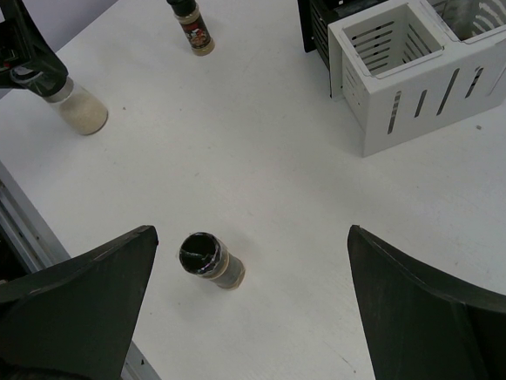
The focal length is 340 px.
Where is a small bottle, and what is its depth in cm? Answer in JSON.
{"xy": [181, 0], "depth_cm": 49.3}
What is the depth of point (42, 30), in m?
0.67
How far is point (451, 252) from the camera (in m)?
0.38
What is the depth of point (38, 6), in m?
0.64
